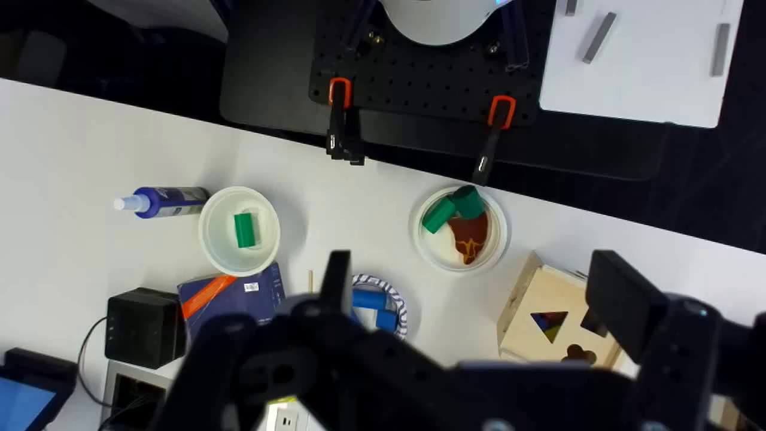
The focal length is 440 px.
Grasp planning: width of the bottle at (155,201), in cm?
5 cm.

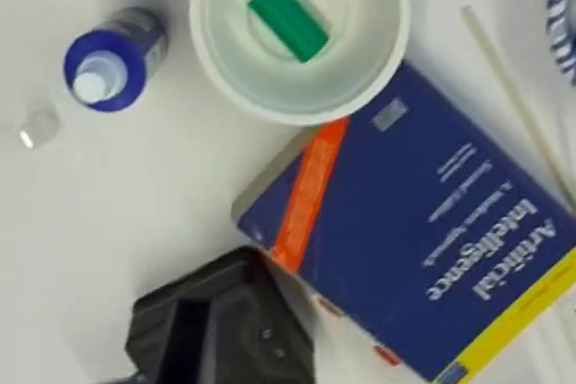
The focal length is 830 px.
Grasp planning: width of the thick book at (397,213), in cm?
24 cm.

